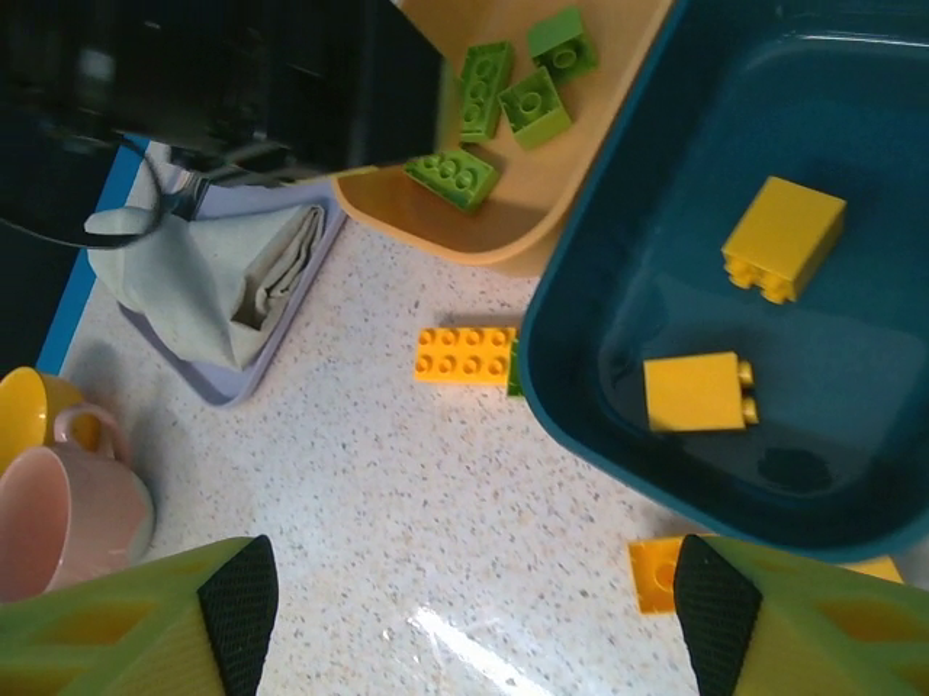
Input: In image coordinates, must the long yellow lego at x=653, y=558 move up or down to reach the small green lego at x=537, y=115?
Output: Up.
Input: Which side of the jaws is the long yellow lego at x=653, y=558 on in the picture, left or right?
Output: Right.
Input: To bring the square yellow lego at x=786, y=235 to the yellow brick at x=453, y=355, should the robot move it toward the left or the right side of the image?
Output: Left.
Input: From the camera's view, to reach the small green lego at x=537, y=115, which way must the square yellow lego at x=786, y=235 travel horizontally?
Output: Left.
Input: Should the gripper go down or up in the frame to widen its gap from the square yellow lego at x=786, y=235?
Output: Down.
